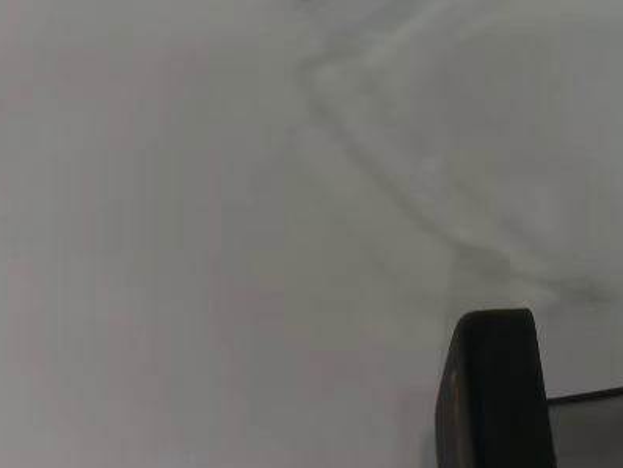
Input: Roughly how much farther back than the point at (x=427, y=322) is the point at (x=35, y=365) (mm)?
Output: 54 millimetres
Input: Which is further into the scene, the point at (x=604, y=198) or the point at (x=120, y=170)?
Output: The point at (x=120, y=170)
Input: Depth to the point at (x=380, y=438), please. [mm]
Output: 329 millimetres
